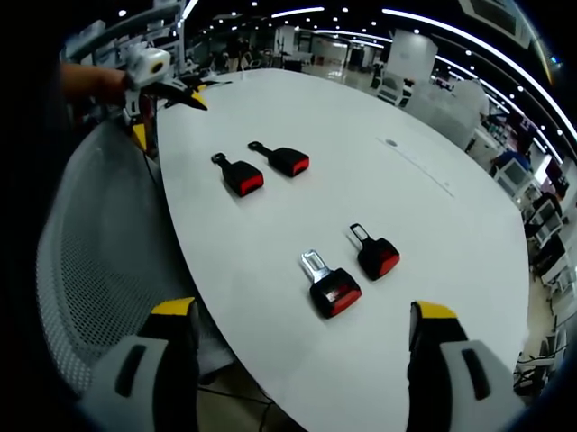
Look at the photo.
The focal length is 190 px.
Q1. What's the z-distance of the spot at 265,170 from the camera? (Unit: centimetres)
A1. 35.7

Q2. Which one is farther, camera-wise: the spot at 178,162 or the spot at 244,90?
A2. spot at 244,90

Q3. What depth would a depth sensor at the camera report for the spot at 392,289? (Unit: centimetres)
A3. 22.8

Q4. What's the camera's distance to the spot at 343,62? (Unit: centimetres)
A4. 344.1

